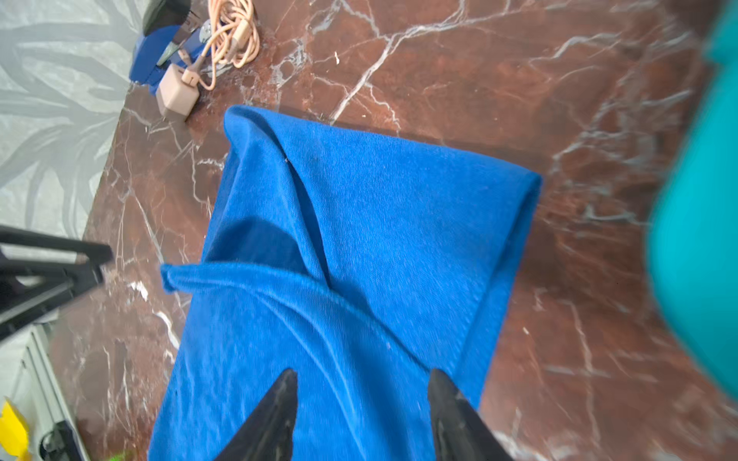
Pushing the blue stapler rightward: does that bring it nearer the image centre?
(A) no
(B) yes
B
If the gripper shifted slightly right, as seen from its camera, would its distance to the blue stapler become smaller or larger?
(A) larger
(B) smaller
A
